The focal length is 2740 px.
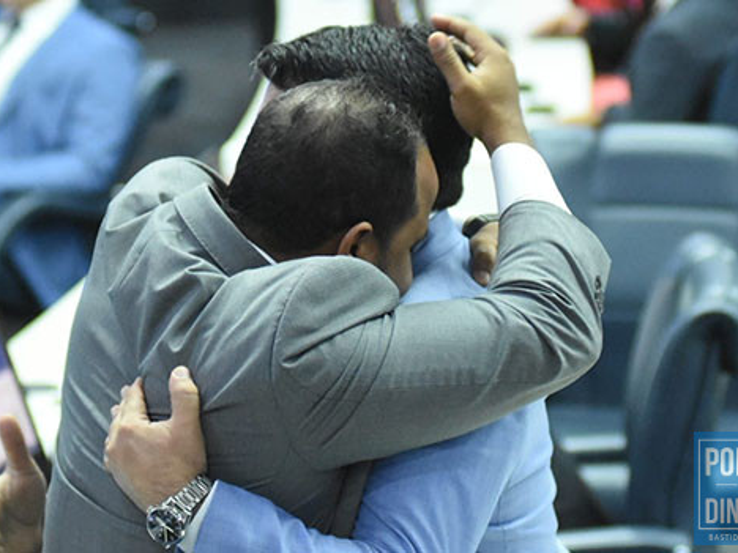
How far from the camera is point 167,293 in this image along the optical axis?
7.41 ft

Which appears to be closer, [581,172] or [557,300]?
[557,300]

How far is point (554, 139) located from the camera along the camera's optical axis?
18.5 feet

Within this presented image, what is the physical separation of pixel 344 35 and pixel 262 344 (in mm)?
577

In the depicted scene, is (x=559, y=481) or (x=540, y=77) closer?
(x=559, y=481)

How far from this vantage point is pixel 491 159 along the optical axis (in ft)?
8.40

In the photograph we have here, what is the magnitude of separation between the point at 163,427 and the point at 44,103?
472 cm

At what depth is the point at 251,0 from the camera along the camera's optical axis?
13.9 metres

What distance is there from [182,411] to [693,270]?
2218 millimetres

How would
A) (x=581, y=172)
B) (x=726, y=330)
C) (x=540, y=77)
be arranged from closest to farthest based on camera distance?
1. (x=726, y=330)
2. (x=581, y=172)
3. (x=540, y=77)

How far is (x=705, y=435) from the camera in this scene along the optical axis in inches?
157

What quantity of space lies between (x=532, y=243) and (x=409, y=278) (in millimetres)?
154

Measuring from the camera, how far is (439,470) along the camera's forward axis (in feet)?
7.48

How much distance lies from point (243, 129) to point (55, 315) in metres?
1.40

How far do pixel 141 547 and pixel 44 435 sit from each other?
5.79 ft

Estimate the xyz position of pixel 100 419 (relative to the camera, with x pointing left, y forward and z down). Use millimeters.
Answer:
(247, 2520, 132)

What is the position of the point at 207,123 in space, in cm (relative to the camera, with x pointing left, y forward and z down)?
(67, 1139, -64)

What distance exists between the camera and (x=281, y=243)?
232 centimetres

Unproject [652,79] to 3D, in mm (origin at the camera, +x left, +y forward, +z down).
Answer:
(-741, 7189, -516)

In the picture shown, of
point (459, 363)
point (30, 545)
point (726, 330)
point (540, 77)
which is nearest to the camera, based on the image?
point (459, 363)

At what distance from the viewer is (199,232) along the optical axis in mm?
2332

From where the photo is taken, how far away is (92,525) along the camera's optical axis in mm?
2488

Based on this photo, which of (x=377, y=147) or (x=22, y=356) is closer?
(x=377, y=147)
